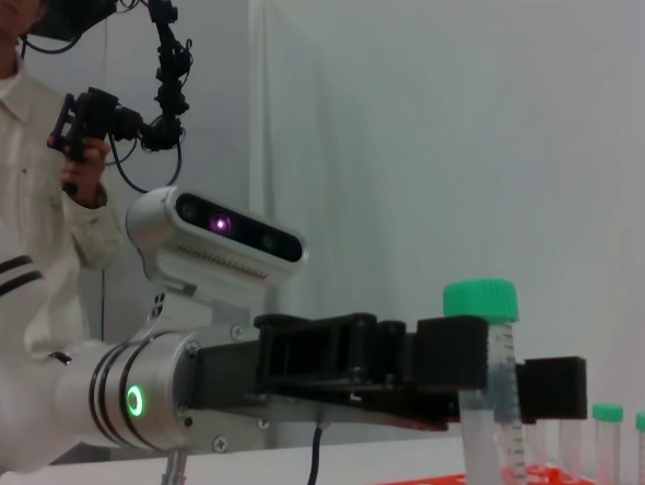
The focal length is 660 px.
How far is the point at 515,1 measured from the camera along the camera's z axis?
0.901m

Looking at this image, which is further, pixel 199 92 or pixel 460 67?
pixel 199 92

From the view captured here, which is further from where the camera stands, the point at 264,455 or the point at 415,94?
the point at 415,94

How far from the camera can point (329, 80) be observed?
1422 millimetres

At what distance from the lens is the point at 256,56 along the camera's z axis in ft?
5.916

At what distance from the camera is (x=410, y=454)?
2.513 ft

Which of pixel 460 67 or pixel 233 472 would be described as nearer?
pixel 233 472

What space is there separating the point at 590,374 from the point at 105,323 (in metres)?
1.277

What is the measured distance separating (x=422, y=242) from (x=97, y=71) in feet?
3.707

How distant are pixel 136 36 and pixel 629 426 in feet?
5.258

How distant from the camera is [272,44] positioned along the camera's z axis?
5.741ft

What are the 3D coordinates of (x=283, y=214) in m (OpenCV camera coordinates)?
(-0.096, -0.071, 1.643)

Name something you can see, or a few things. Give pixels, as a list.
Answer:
- tube [491, 357]
- person [22, 148]

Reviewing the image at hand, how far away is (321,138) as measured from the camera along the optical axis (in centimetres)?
144.5

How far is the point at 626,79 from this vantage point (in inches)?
28.29

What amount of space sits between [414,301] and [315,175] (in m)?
0.496

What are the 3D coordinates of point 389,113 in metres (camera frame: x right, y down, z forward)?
(0.120, -0.231, 1.186)

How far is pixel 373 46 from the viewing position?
1.255m
